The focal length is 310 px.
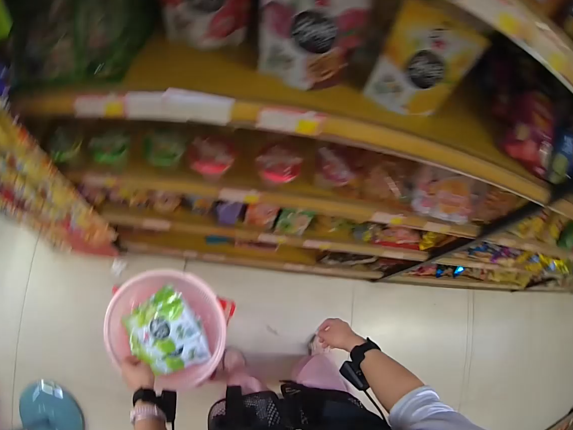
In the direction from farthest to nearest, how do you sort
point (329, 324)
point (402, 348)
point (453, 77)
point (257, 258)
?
point (402, 348) > point (257, 258) > point (329, 324) > point (453, 77)

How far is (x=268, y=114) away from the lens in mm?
424

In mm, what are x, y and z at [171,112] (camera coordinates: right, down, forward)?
(-163, -153, 414)

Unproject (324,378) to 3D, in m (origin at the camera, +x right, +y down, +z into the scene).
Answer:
(0.105, 0.384, 0.665)

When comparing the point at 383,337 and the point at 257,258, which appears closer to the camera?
the point at 257,258

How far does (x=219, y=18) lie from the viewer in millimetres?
391

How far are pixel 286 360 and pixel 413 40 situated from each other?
1.119m

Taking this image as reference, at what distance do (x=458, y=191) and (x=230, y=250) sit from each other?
33.28 inches

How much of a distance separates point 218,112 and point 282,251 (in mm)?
836

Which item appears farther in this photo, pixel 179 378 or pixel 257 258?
pixel 257 258

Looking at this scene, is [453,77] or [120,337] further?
[120,337]

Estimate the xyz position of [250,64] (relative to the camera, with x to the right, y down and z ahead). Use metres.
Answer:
(-0.045, -0.225, 0.423)

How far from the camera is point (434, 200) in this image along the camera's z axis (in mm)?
685

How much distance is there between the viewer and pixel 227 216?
2.867 ft

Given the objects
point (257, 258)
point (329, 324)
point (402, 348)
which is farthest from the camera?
point (402, 348)

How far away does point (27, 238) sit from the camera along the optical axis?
42.38 inches

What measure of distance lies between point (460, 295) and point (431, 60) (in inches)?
56.70

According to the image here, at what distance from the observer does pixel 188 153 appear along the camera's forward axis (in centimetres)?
57.1

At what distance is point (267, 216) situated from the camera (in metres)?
0.857

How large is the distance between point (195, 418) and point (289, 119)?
2.533ft

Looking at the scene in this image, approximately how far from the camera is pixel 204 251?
119.6 cm

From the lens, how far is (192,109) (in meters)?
0.409

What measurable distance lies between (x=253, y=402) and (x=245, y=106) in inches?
19.52
